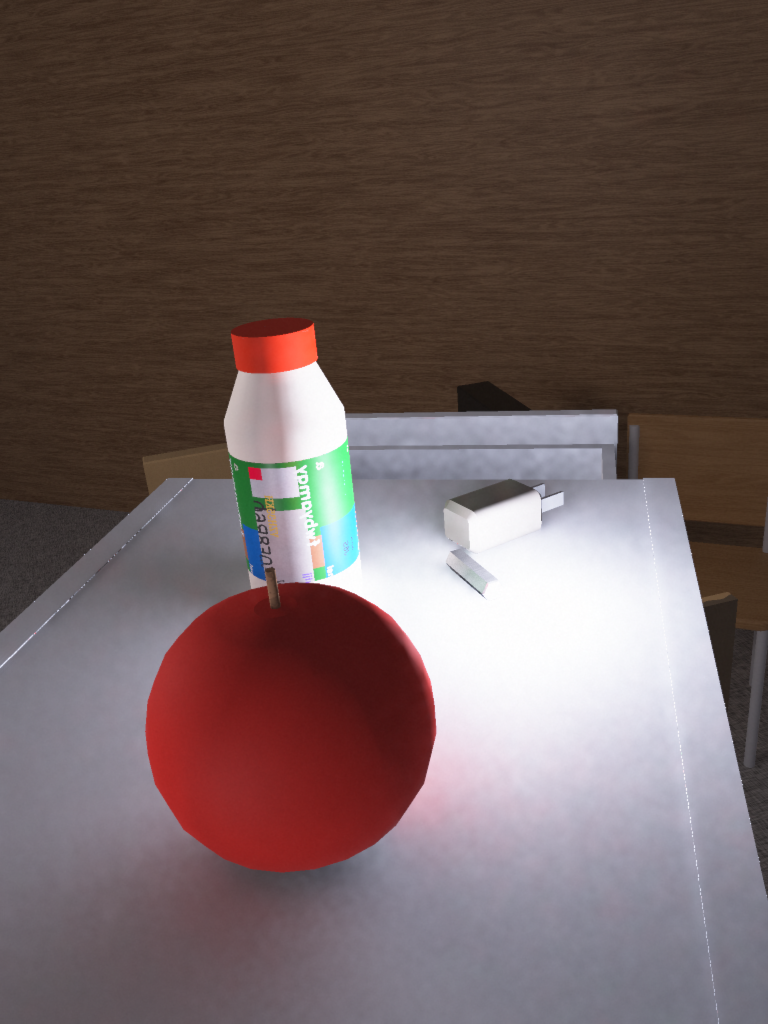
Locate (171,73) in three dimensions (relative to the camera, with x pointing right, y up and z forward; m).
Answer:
(-0.803, 1.657, 3.372)

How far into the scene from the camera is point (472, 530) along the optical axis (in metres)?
0.376

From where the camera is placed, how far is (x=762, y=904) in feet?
0.685

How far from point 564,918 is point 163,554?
25.7cm

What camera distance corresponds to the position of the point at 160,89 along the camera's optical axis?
11.206 ft

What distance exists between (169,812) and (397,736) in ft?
0.284

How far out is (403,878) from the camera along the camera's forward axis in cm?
22.5

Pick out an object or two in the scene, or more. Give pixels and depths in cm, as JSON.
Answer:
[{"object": "bottle", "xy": [290, 459], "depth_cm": 32.0}]

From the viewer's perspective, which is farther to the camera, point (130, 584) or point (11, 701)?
point (130, 584)

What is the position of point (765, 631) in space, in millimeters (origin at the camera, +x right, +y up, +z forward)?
(954, -299, 2231)

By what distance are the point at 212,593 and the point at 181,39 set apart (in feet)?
11.474

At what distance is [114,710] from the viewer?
302 mm

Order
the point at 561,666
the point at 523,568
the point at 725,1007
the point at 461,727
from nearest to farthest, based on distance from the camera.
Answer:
the point at 725,1007, the point at 461,727, the point at 561,666, the point at 523,568

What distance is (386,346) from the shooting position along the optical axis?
11.482 feet

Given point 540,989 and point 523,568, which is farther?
point 523,568

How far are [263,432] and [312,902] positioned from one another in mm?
160

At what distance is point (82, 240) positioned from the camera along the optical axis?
3838 mm

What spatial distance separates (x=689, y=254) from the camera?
2946mm
